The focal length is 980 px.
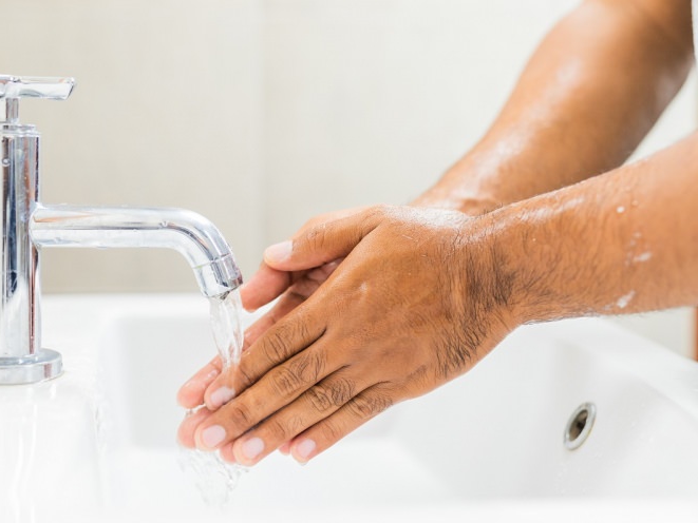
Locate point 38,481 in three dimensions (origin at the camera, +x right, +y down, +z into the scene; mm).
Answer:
(-153, 109, 483)

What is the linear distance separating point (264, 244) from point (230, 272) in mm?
669

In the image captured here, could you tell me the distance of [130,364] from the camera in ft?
2.89

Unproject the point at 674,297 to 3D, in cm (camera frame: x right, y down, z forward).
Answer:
(17, 2, 51)

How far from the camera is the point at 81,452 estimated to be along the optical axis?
0.56m

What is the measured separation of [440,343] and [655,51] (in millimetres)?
484

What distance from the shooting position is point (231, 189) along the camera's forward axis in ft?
3.85

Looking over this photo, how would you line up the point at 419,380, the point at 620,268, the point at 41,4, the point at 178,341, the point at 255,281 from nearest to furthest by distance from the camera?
1. the point at 620,268
2. the point at 419,380
3. the point at 255,281
4. the point at 178,341
5. the point at 41,4

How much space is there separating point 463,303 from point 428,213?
0.25ft

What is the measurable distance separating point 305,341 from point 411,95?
73cm

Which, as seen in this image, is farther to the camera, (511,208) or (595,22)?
(595,22)

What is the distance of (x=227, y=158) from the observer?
1162 mm

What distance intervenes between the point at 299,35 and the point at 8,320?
71cm

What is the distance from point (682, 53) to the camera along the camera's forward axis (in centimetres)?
95

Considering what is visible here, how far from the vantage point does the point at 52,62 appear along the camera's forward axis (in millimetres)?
1101

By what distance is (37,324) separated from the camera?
0.65 m

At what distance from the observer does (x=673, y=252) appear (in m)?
0.49

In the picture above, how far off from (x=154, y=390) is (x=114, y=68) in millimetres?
421

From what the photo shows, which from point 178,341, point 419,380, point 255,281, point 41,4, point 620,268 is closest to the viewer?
point 620,268

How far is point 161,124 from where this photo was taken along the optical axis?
1139 millimetres

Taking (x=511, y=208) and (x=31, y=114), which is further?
(x=31, y=114)

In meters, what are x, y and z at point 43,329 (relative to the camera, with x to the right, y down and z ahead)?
(-0.25, 0.06, 0.81)
